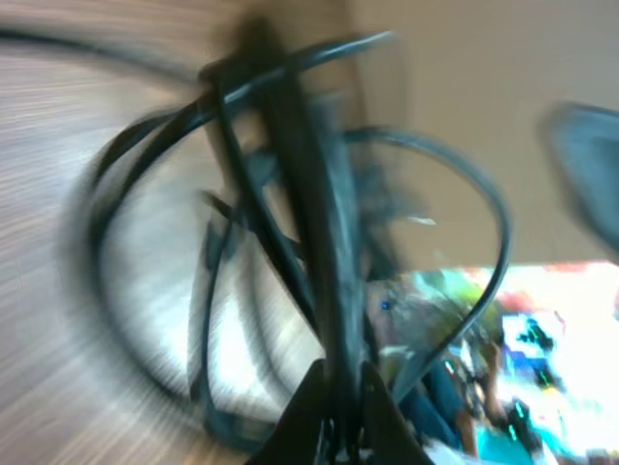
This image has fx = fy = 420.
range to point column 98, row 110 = 0.306 meters
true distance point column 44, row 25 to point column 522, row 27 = 0.685 meters
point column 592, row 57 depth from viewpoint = 0.640 meters
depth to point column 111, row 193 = 0.313 meters
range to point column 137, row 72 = 0.336 meters
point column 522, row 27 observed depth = 0.665 meters
